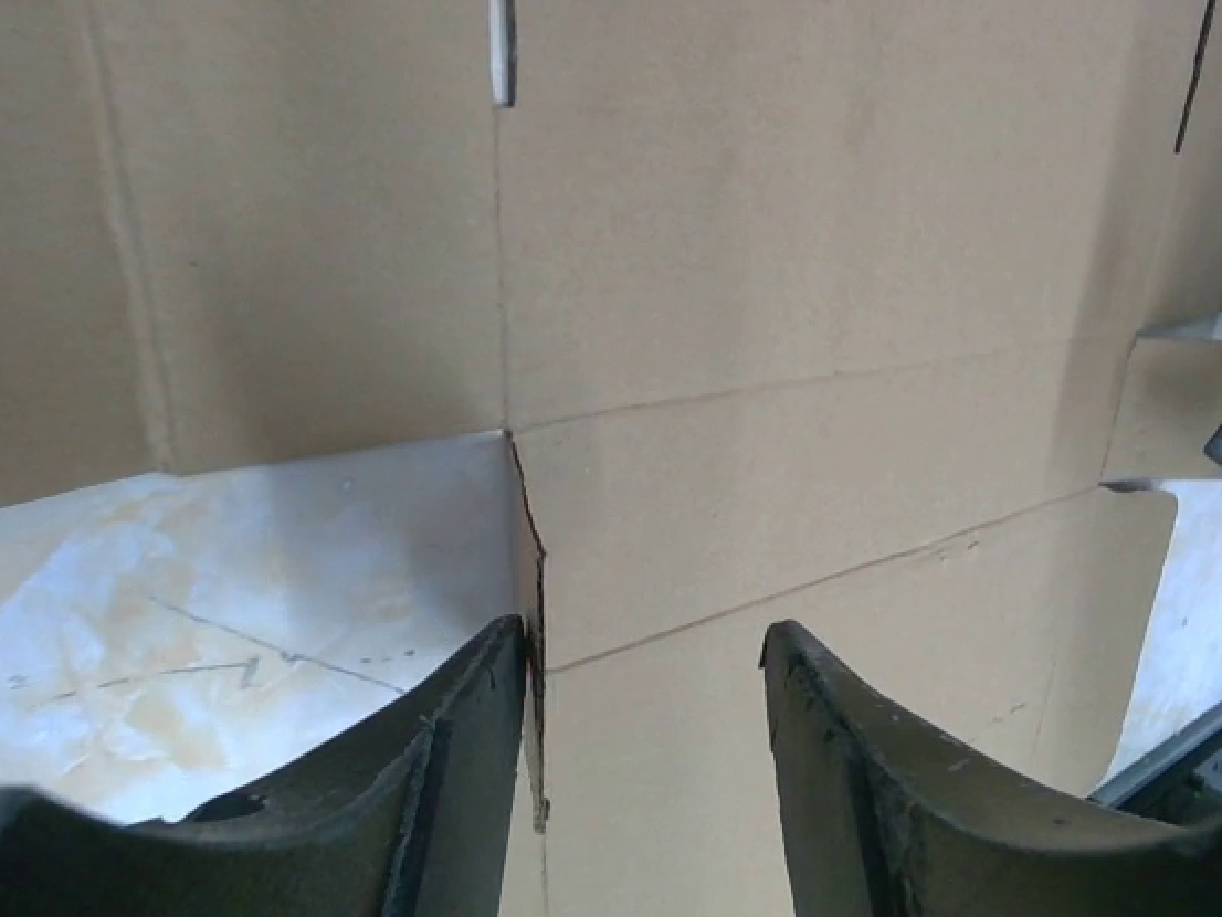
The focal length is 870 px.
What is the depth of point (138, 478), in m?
0.142
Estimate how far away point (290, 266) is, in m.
0.145
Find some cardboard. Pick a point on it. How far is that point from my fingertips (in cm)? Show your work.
Where the fingertips would meet: pixel (655, 643), depth ≈ 14.9 cm
Cardboard: pixel (1192, 387), depth ≈ 32.0 cm
Forward = object depth - fingertip depth = 32.0 - 14.9 = 17.1 cm
Right of the fingertips ≈ 20.2 cm
Down from the fingertips ≈ -7.3 cm
Total distance = √(forward² + right² + down²) = √(17.1² + 20.2² + (-7.3)²) = 27.5 cm
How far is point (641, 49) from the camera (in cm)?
16.9
